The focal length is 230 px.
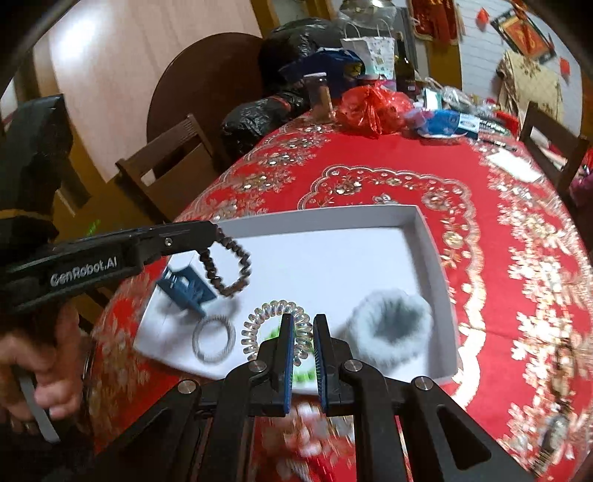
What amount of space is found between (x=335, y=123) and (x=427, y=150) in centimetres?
33.1

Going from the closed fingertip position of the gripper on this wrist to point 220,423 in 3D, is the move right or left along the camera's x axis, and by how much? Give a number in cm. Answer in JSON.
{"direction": "left", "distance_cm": 2.3}

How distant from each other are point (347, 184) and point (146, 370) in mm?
420

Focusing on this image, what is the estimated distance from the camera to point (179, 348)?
23.6 cm

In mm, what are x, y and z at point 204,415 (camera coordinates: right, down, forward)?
(-31, 52, 60)

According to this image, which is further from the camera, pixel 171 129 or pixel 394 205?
pixel 171 129

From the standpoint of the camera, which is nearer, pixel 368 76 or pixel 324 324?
pixel 324 324

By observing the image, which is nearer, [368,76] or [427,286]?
[427,286]

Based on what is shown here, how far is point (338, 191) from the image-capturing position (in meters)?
0.36

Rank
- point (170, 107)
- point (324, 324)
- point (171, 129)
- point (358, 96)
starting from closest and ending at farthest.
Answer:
point (324, 324)
point (358, 96)
point (171, 129)
point (170, 107)

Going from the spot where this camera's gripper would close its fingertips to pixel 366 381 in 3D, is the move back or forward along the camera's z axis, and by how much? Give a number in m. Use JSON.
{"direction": "back", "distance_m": 0.061}

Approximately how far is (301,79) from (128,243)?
0.83m

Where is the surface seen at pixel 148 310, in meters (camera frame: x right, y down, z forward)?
(-0.194, 0.062, 0.248)

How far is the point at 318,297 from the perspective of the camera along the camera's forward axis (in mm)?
242

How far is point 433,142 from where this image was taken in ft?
1.43

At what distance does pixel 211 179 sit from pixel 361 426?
99.2cm

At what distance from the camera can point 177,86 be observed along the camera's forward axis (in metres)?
0.71

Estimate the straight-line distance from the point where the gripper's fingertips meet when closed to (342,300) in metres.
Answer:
0.11

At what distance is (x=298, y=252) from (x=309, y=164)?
25.8 centimetres

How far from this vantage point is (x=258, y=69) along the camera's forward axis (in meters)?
0.99

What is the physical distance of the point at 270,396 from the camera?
6.9 centimetres

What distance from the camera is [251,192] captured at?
429mm

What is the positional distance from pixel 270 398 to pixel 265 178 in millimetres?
455

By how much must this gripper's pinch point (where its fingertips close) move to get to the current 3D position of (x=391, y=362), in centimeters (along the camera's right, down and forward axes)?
(6.6, 3.4, 1.3)

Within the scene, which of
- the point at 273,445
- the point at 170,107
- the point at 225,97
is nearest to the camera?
the point at 273,445

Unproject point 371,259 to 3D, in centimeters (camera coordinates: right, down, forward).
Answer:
(8.6, -0.4, 25.8)

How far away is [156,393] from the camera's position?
0.20 metres
